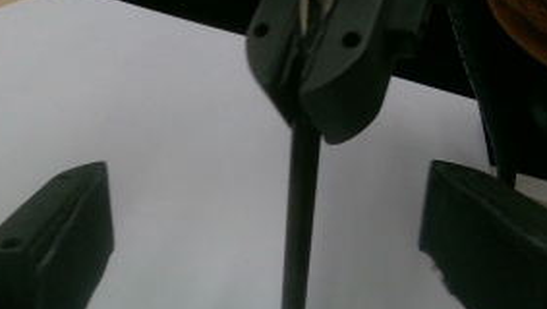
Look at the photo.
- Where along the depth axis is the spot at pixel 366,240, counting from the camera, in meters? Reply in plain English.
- Along the camera's viewing axis, the spot at pixel 366,240 is 0.262 m out.
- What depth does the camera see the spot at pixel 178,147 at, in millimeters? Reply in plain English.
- The camera sees the spot at pixel 178,147 at a depth of 293 mm.
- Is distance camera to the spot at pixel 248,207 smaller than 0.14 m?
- No.
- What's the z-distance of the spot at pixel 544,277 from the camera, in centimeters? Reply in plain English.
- The estimated depth of the spot at pixel 544,277 from the camera is 7.2 cm.
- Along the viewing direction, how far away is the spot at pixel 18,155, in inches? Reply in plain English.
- The estimated depth of the spot at pixel 18,155 from the camera is 9.9 in.
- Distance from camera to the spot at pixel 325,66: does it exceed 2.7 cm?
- Yes.
